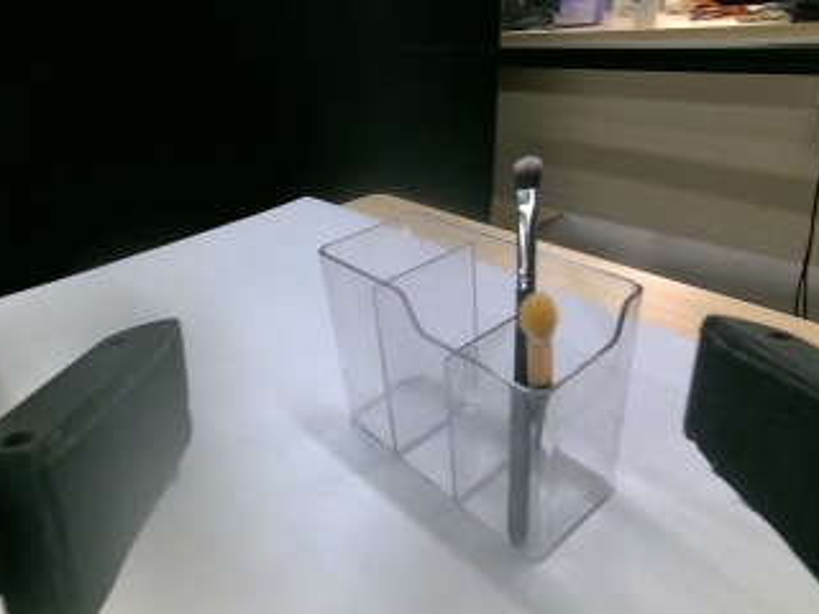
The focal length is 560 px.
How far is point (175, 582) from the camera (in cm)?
22.5
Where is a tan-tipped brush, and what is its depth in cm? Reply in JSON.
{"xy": [538, 313], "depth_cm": 13.4}
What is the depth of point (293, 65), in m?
1.041
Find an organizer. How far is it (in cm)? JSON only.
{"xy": [510, 443], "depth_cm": 19.3}
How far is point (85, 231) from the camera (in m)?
0.914
